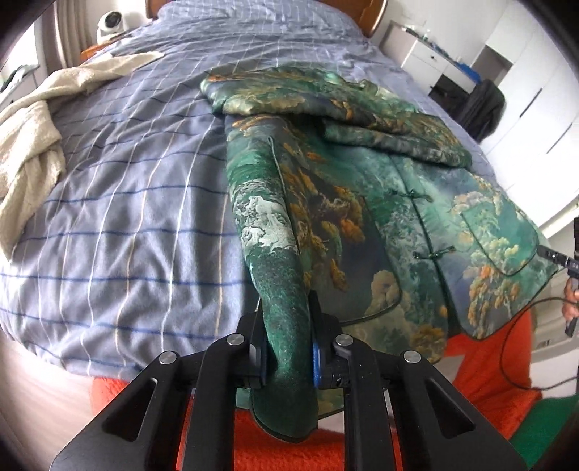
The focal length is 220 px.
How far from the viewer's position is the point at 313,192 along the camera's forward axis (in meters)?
0.225

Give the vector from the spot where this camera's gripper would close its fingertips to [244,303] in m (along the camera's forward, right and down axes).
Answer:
(0.038, -0.034, 0.015)

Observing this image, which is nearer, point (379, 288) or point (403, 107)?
point (379, 288)

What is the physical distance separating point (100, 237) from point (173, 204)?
95 mm

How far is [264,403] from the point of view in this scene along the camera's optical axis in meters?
0.070

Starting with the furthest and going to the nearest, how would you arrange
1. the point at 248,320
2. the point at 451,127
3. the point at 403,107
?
the point at 451,127 → the point at 403,107 → the point at 248,320

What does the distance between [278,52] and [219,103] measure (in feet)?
1.477

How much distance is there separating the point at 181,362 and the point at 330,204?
199 mm

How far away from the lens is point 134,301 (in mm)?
163

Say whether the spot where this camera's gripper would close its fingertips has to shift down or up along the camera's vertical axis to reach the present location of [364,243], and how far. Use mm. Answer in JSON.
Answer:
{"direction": "up", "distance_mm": 31}

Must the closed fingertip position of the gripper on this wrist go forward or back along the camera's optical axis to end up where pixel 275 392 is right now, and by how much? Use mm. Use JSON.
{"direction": "back", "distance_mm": 59}

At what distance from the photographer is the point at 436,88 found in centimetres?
146.5

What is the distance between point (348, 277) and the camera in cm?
19.8

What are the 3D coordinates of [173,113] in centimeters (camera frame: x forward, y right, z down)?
(27.2, -17.7, -19.4)

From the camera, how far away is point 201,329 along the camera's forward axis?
160 mm

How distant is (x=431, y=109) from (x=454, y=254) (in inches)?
24.81

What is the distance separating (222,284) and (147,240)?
0.096 metres

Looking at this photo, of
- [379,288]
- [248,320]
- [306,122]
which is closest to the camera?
[248,320]

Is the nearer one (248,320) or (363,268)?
(248,320)

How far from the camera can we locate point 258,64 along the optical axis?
0.406m

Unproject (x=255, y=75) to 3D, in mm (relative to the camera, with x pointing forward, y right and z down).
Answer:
(314, -58, -291)

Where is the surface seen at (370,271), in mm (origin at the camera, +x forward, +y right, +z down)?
(207, 80, 31)

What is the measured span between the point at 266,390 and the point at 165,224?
187 mm

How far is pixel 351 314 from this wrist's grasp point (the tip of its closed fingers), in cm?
8.2

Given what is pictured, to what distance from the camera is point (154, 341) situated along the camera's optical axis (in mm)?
154

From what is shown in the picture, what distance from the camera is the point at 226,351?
7.0 centimetres

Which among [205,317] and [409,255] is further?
[409,255]
